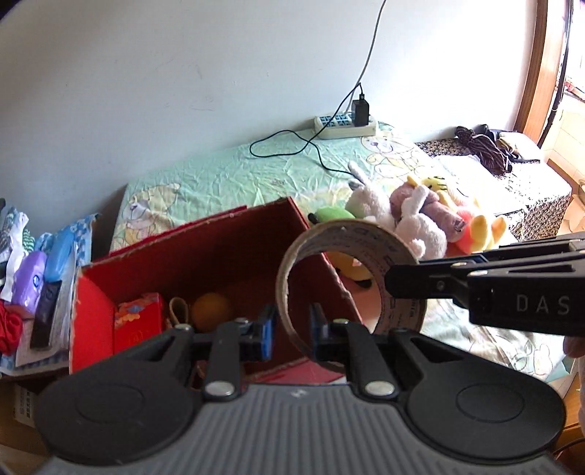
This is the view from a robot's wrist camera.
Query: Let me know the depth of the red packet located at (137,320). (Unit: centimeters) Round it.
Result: roughly 31 cm
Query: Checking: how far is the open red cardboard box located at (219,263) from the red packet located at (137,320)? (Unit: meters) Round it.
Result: roughly 0.14 m
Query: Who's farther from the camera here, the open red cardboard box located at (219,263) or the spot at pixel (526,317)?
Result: the open red cardboard box located at (219,263)
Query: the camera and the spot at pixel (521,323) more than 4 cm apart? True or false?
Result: true
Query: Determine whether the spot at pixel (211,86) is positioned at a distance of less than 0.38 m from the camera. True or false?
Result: false
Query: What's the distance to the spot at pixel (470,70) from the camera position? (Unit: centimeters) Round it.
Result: roughly 73 cm
